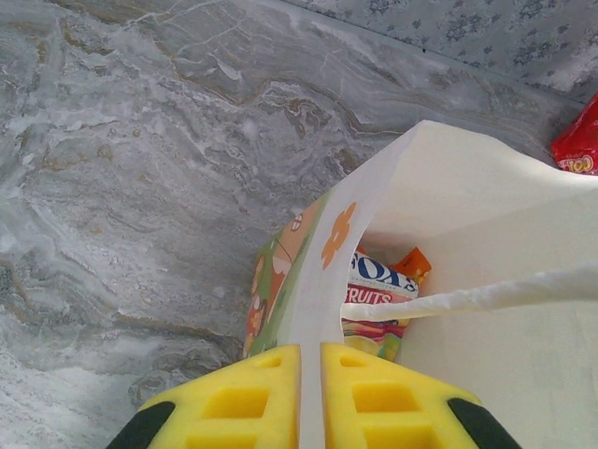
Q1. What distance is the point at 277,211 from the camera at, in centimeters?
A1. 37.6 centimeters.

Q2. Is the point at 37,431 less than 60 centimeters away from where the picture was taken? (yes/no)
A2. Yes.

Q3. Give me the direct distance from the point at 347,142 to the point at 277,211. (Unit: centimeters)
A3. 12.1 centimeters.

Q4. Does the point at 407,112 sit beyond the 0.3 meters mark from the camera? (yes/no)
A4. Yes.

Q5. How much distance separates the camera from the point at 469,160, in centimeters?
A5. 18.0 centimeters.

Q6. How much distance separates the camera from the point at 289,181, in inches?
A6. 15.3 inches.

